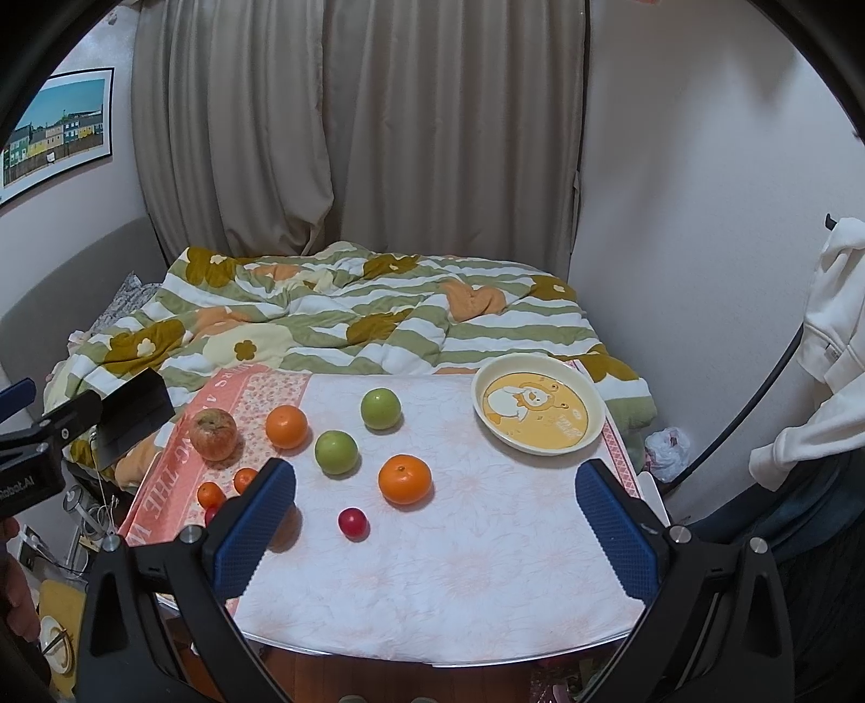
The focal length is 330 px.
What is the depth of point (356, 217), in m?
1.388
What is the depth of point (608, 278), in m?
1.109
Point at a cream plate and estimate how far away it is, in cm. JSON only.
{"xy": [533, 401], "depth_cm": 48.7}
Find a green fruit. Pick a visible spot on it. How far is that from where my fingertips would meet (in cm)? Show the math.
Where the fingertips would meet: pixel (436, 460), depth ≈ 12.9 cm
Green fruit: pixel (379, 406), depth ≈ 41.9 cm
Ahead = object depth - fingertip depth = 41.9 - 12.9 = 29.0 cm
Right of the fingertips ≈ -7.0 cm
Down from the fingertips ≈ 1.1 cm
Straight-line distance = √(ahead² + right² + down²) = √(29.0² + (-7.0)² + 1.1²) = 29.9 cm
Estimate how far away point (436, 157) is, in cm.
124.1
